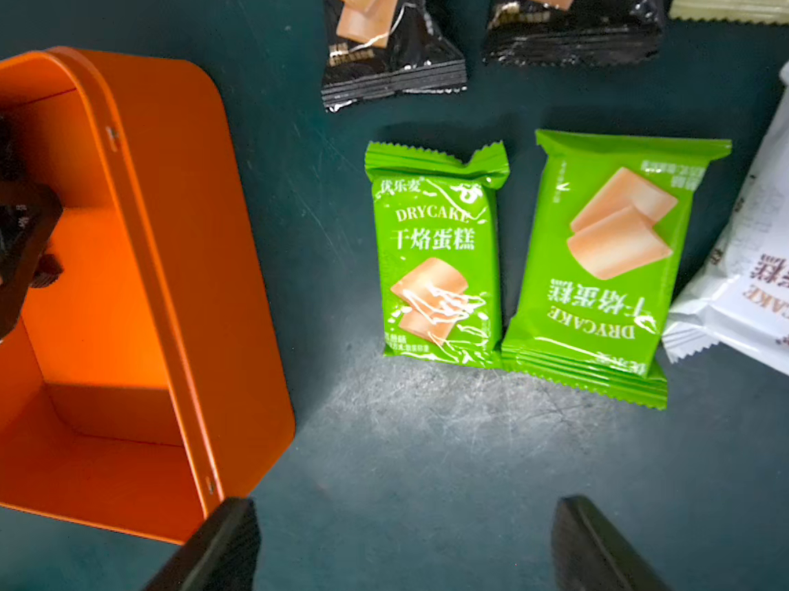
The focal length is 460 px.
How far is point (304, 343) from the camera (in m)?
0.220
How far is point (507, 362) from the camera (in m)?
0.174
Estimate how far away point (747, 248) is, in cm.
13.5
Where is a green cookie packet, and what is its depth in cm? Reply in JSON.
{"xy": [615, 182], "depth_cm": 14.1}
